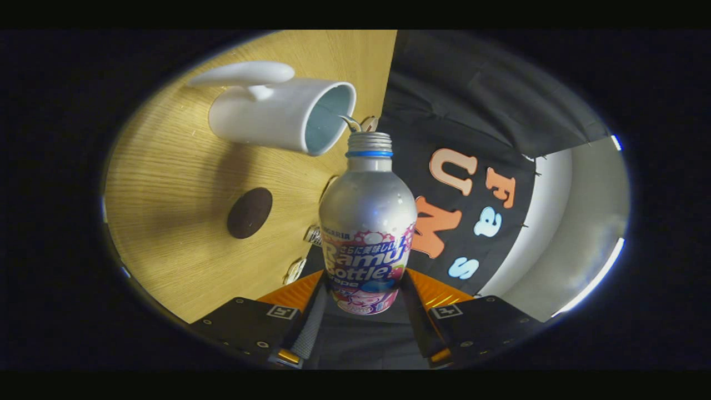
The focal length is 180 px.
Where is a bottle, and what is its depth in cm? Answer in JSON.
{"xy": [366, 209], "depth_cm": 9.2}
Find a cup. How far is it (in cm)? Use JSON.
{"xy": [278, 110], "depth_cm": 9.0}
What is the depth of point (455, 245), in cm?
81.8
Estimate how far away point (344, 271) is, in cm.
10.9
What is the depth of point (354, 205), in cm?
9.3
